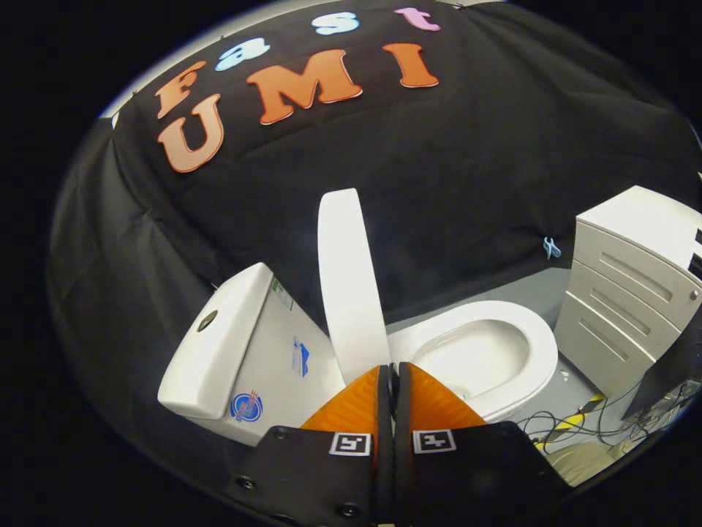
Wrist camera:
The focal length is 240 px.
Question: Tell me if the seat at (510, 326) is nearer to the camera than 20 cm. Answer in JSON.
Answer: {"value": false}

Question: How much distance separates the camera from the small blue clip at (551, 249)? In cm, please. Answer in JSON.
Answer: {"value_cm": 98.7}

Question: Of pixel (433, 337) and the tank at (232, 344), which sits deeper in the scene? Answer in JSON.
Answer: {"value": "pixel (433, 337)"}

